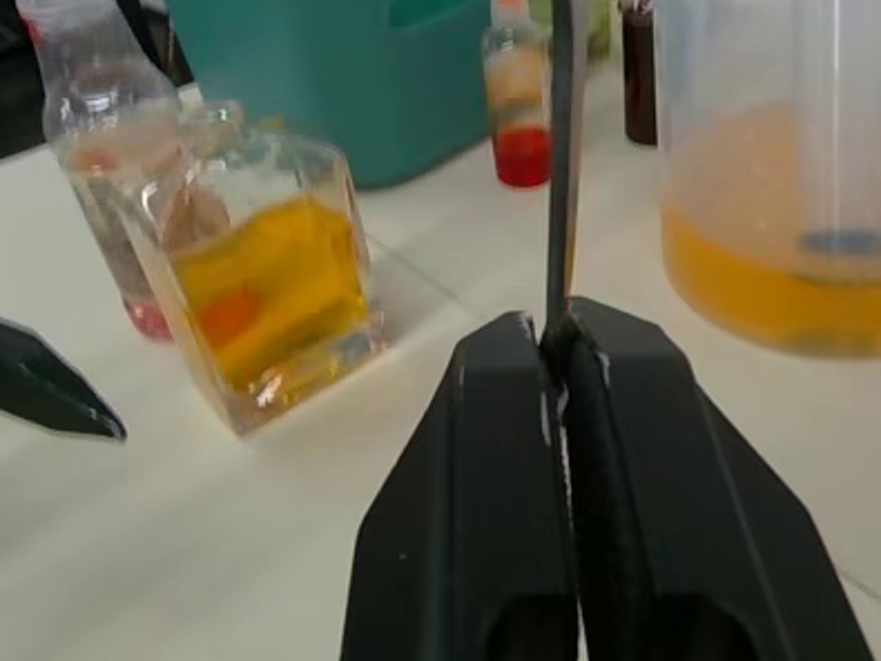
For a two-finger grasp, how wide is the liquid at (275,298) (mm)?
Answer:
about 80 millimeters
